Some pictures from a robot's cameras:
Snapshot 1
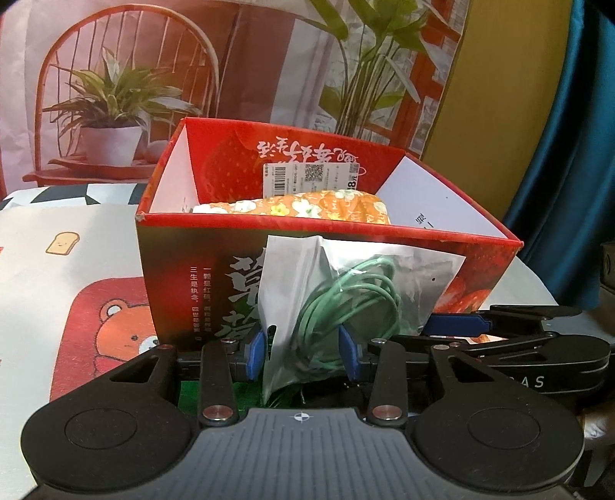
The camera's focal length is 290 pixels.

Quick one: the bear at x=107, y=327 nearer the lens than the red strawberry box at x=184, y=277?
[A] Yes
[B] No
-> B
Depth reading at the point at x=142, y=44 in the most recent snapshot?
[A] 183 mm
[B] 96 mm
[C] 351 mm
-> C
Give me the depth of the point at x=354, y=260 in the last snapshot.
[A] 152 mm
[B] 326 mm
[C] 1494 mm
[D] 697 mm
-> A
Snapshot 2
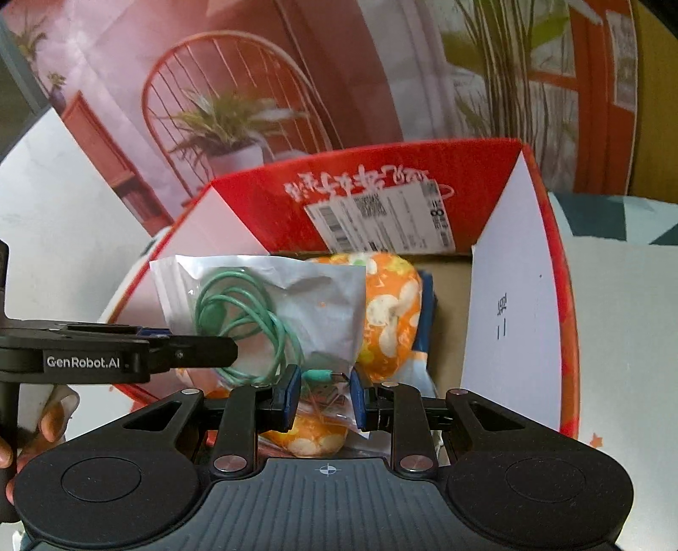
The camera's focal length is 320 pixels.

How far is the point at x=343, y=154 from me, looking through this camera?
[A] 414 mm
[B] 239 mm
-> B
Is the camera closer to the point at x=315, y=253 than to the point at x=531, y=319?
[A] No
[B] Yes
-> A
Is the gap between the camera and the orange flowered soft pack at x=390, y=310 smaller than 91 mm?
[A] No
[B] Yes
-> A
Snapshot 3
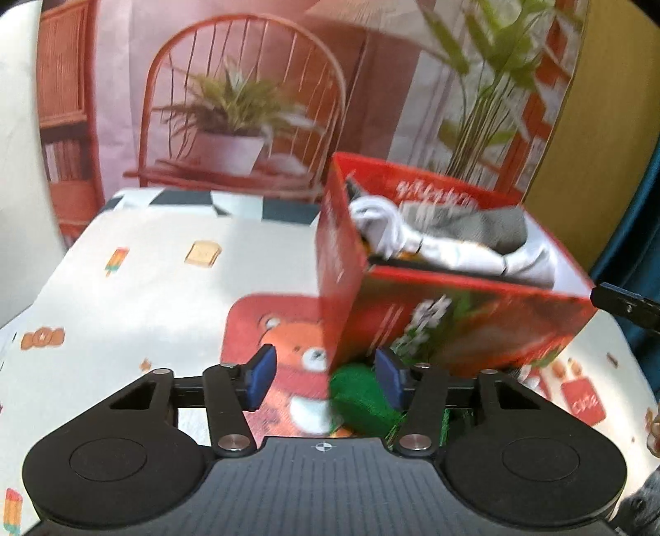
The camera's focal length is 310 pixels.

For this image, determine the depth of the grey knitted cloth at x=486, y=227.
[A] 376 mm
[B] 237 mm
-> A
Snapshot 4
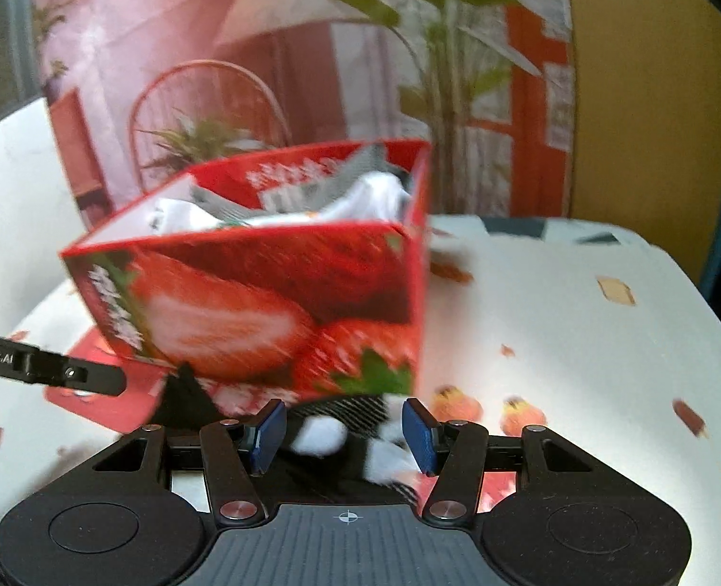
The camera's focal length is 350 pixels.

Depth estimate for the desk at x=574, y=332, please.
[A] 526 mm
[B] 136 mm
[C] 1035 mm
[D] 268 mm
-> D
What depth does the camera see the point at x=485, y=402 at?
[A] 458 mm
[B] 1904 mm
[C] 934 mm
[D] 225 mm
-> D
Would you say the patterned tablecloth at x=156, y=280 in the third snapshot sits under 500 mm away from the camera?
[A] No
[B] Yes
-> B
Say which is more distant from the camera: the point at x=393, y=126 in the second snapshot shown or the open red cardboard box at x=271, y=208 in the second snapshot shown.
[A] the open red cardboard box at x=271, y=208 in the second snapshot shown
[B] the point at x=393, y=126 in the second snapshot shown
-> B
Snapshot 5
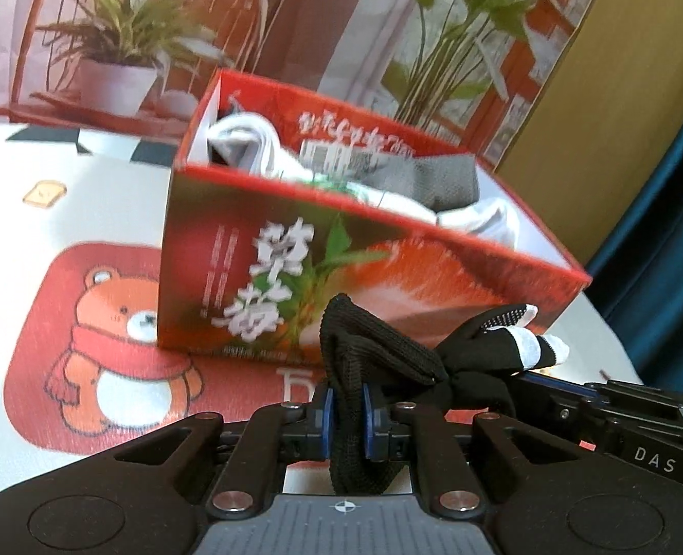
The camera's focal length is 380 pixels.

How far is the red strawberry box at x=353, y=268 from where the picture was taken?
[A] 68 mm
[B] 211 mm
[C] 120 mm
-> B
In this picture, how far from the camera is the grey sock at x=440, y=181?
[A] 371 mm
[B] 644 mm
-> A
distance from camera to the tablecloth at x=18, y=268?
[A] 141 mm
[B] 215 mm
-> B
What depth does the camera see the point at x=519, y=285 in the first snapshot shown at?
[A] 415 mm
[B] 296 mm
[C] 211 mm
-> A
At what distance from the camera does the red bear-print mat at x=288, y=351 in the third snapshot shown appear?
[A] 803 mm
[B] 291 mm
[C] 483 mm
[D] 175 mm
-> B
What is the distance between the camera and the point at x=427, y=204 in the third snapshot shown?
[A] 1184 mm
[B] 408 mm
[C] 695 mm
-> B
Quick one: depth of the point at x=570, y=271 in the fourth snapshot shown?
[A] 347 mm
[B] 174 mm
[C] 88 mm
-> A
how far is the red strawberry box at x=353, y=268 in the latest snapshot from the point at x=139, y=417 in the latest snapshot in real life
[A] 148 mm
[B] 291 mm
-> A
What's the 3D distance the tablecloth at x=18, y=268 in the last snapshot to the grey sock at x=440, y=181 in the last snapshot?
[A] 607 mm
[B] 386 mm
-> B
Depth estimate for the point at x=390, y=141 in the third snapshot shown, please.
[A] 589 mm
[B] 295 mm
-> A
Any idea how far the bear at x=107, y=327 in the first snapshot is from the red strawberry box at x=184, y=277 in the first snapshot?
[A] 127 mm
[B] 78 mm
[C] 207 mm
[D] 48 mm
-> A
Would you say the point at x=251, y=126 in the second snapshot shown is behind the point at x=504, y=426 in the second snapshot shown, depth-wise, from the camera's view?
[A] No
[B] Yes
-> B
